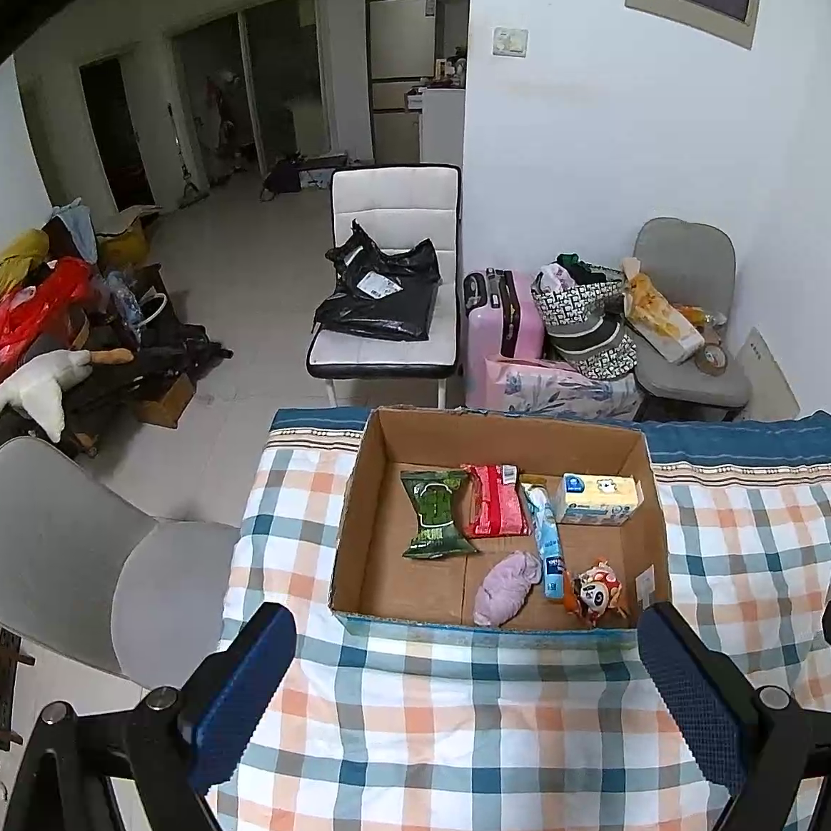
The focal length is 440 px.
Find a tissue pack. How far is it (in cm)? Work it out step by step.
Position in the image: (599, 491)
Opposite edges: (595, 525), (598, 475)
Apparent size = sqrt((598 - 595)^2 + (525 - 475)^2) = 50 px
Actual size ≈ 6.4 cm
Distance = focal length * actual size / apparent size = 440 * 6.4 / 50 = 56.3 cm
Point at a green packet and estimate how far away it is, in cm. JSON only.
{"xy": [435, 514], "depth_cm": 50.8}
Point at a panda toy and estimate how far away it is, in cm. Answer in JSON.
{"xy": [594, 591], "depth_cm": 45.8}
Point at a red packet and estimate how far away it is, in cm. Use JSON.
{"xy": [497, 500], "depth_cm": 54.9}
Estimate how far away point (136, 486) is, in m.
1.414
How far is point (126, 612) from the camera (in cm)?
74.2
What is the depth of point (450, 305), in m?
1.314
